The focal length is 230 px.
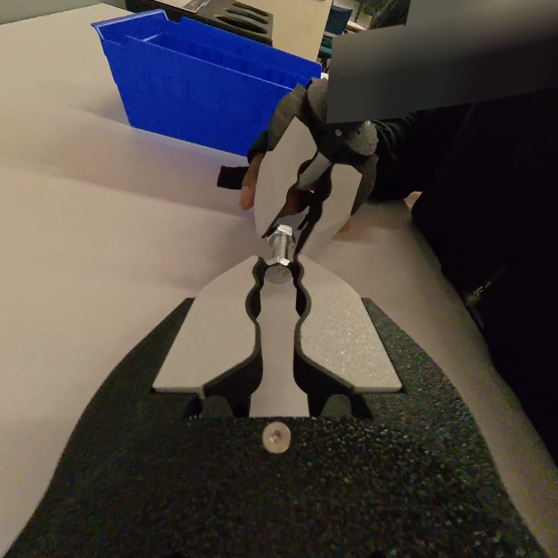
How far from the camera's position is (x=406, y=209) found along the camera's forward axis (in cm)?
38.6

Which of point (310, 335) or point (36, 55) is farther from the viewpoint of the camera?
point (36, 55)

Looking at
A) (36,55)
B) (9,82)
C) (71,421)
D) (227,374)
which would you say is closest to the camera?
(227,374)

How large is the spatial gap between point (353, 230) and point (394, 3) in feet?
0.819

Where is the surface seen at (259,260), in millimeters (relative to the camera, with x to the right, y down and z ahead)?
(-10, -9, 121)

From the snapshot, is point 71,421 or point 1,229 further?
point 1,229

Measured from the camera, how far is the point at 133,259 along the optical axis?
0.684ft

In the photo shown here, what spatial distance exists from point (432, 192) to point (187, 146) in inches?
13.99

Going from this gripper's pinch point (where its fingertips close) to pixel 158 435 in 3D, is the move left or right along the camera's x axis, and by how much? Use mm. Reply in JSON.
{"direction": "left", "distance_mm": 26}

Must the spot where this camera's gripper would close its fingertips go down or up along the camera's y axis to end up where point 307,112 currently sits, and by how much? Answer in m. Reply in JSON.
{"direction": "up", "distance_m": 0.114}

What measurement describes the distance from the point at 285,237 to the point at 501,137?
0.256 meters

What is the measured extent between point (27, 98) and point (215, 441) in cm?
50.7

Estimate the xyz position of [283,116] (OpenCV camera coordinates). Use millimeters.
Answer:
(3, -112, 162)

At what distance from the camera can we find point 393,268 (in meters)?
0.287

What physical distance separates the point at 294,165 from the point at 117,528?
0.172m

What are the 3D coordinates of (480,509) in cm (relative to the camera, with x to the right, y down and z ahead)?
(3.7, 4.3, 4.3)

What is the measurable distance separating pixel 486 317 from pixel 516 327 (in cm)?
3.2

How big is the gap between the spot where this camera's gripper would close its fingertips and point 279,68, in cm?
46.3

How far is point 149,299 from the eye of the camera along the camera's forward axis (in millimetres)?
190

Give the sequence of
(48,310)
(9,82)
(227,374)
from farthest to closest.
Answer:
1. (9,82)
2. (48,310)
3. (227,374)

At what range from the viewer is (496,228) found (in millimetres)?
232

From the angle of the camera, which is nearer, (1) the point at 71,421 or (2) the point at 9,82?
(1) the point at 71,421

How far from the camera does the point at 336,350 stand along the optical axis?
0.075 metres

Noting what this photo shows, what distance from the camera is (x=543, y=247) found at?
192 mm

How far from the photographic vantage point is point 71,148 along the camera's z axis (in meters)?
0.278

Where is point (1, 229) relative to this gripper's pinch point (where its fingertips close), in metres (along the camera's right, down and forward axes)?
(-0.232, -0.032, 0.052)

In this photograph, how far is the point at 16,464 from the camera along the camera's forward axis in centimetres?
12.0
